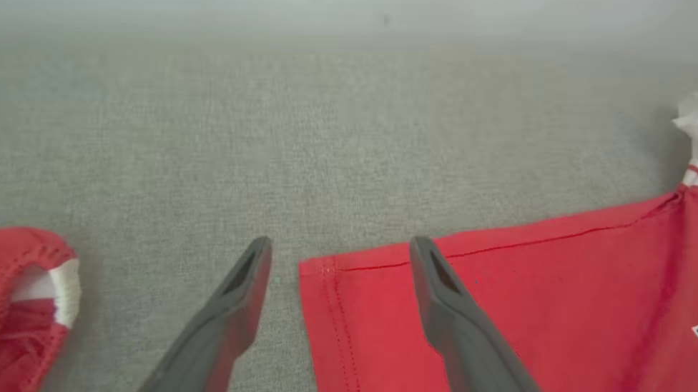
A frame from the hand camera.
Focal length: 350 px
Input: Compared with the surface at (613, 197), is the surface at (61, 143) closer to the camera? Return a boolean.
Output: true
Input: Compared with the surface at (156, 176), is the surface at (317, 53) closer to the camera? Return a boolean.
Output: false
Input: Compared with the surface at (559, 86), is the surface at (272, 58) closer to the camera? Return a boolean.
Output: true
Input: Is the surface at (124, 47) in excess of 10 centimeters from the lens? Return a boolean.
Output: true
Input: Distance between the surface at (317, 53) and the surface at (613, 197) please
I need it in centimeters.
Output: 21.8 centimeters
Input: What's the 3D distance the surface at (61, 143) to the surface at (272, 58)? I need it in centimeters.
Output: 13.5 centimeters
